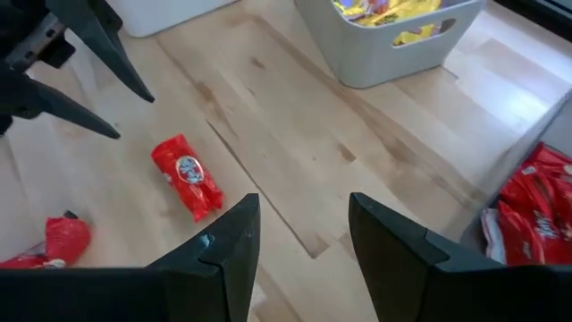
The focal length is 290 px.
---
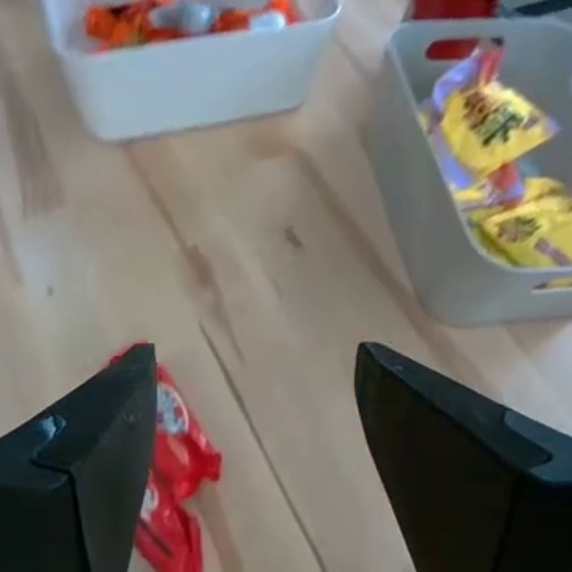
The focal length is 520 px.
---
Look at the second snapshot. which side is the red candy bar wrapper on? Left
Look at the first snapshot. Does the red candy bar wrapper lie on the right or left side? Left
